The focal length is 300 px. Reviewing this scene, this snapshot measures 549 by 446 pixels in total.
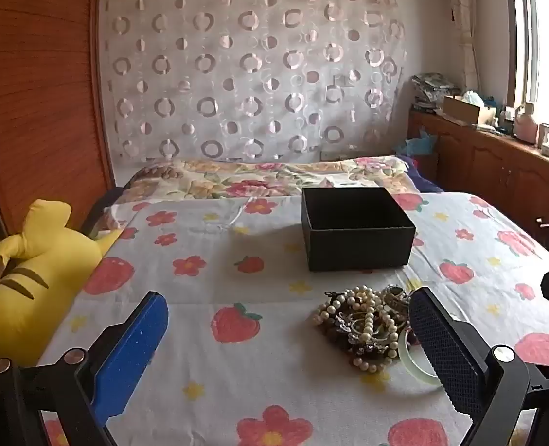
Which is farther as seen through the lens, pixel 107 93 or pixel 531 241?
pixel 107 93

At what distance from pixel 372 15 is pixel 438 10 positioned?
2.132 feet

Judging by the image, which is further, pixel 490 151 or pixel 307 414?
pixel 490 151

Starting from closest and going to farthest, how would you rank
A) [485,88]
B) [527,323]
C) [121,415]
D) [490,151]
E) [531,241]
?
[121,415] → [527,323] → [531,241] → [490,151] → [485,88]

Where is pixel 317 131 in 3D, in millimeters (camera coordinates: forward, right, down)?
(2183, 326, -695)

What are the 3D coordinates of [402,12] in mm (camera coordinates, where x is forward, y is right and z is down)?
(1743, 986, -1636)

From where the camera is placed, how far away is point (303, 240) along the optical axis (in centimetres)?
41.4

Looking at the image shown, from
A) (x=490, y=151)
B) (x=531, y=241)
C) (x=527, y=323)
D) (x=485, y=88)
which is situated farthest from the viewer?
(x=485, y=88)

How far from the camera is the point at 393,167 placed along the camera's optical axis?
1409 millimetres

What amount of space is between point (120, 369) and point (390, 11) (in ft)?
8.266

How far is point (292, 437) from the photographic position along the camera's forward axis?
0.575 feet

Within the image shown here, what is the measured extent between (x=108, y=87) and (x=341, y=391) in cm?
237.0

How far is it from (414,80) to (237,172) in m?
1.661

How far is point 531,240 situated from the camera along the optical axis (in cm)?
37.2

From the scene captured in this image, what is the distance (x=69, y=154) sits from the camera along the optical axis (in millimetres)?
896

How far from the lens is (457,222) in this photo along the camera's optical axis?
0.441 metres

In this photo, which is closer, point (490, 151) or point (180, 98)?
point (490, 151)

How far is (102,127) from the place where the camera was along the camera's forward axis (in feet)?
3.759

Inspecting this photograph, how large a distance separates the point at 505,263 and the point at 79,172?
4.231ft

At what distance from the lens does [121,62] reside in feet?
5.757

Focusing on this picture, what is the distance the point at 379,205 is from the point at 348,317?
0.215 metres

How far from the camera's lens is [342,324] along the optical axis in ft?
0.835

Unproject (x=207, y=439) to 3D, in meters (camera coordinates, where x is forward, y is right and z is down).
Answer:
(0.173, -0.050, 0.159)
